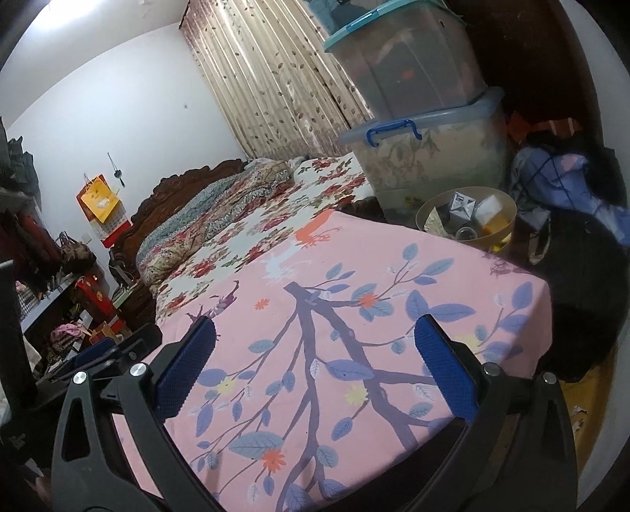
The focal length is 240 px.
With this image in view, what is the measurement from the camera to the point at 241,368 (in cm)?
31.3

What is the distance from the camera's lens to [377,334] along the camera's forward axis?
270 millimetres

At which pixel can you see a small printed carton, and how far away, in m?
(461, 205), 0.392 m

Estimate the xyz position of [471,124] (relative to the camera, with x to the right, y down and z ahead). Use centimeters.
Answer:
(34.1, -27.8, 39.0)

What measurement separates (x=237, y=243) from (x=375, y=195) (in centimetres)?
73.1

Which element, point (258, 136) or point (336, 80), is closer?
point (336, 80)

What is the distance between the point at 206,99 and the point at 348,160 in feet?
6.712

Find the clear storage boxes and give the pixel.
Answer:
[433, 157]

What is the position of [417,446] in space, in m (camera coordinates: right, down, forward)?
(0.087, 0.162, 0.140)

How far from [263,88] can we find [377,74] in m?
1.551

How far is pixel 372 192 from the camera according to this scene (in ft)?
2.947

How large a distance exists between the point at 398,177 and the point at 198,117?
253.4 cm

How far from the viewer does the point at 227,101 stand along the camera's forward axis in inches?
83.38

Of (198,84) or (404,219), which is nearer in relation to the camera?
(404,219)

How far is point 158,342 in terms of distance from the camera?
0.144 metres

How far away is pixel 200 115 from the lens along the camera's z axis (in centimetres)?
219.8

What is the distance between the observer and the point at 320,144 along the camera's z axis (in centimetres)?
174.7

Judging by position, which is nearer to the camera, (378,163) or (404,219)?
(378,163)

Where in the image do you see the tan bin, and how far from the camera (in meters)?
[508,212], 0.366 meters

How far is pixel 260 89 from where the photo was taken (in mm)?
1688
